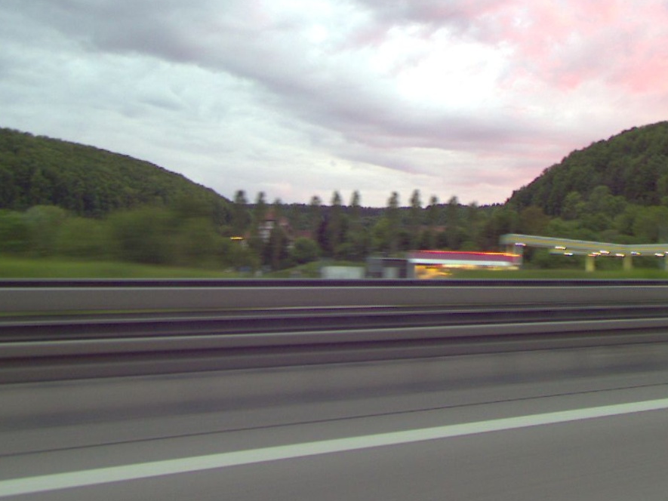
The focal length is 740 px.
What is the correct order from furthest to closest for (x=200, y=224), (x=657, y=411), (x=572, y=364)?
(x=200, y=224), (x=572, y=364), (x=657, y=411)

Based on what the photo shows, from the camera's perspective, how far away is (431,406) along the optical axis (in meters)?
7.28

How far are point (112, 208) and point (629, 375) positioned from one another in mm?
63297

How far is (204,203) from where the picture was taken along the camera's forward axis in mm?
67312

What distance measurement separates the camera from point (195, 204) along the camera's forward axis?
66.6 metres

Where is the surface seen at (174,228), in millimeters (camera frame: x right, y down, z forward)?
(-14226, -1886, 66374)

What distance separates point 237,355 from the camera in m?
6.75

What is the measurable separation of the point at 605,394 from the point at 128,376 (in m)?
5.08

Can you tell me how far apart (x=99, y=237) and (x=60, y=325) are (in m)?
45.2

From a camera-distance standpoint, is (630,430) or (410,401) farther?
(410,401)

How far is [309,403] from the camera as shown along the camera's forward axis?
7.25 m

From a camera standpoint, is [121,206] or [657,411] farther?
[121,206]

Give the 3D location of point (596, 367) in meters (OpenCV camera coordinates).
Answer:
(3.58, 1.53, 10.12)

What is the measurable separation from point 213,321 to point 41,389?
2316mm

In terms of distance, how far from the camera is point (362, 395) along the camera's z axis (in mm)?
7665

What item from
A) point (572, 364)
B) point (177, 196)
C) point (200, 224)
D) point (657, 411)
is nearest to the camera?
point (657, 411)

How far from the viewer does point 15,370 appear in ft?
19.0

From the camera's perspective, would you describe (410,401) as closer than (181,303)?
No

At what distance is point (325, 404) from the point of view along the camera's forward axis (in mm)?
7212

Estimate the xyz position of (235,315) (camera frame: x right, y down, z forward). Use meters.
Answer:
(-1.24, 0.78, 9.33)

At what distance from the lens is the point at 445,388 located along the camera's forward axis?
8229 mm

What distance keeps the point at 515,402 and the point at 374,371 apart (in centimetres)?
151

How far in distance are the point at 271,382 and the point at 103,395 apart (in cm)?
187
